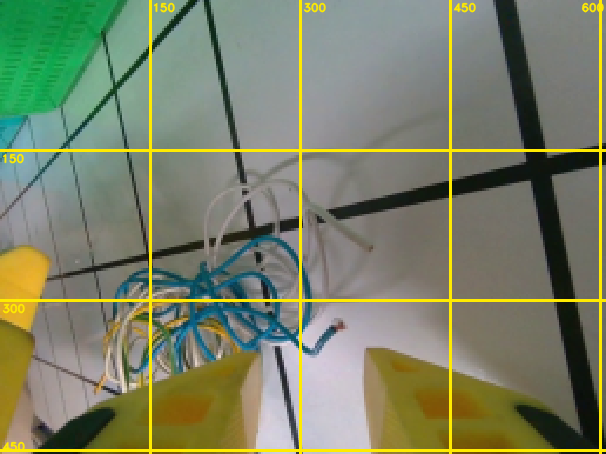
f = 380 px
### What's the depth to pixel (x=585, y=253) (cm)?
7.7cm

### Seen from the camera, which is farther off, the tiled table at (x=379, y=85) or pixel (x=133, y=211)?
pixel (x=133, y=211)

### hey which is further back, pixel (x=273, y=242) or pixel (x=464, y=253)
pixel (x=273, y=242)

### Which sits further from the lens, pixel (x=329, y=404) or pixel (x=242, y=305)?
pixel (x=242, y=305)

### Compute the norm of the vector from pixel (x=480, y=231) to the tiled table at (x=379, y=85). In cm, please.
4.8cm

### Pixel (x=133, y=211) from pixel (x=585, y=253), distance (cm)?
21.8cm

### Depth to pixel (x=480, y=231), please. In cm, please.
9.0cm

